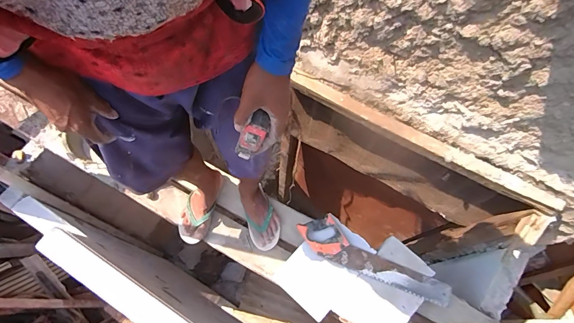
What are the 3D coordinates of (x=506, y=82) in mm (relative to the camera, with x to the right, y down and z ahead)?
(490, -174, 820)

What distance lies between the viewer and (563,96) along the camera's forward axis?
77.7cm

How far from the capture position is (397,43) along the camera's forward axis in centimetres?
90.2

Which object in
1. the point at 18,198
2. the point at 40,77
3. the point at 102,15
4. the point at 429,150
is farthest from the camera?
the point at 18,198

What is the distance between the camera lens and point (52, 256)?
7.655 ft

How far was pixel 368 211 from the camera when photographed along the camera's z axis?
7.232 feet

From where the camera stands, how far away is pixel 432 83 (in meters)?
0.943

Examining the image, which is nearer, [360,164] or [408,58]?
[408,58]

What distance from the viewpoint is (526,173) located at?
3.271 ft

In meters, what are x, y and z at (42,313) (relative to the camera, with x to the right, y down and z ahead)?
(-1.685, 1.052, 2.244)

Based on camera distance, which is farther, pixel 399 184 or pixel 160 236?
pixel 160 236

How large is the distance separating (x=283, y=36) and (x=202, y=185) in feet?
2.560

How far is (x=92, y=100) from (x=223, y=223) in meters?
0.766

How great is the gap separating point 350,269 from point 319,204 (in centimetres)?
136.5

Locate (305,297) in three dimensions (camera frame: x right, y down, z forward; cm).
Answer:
(5.8, 44.5, 110.8)

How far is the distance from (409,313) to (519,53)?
2.517ft

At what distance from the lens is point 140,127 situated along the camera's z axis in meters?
0.624

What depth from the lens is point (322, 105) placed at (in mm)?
1183

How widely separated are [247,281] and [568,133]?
7.810 ft

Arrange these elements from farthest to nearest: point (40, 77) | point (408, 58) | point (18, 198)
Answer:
point (18, 198) > point (408, 58) > point (40, 77)

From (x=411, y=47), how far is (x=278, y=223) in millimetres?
676

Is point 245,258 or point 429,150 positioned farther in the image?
point 245,258

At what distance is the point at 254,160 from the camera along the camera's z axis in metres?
0.769
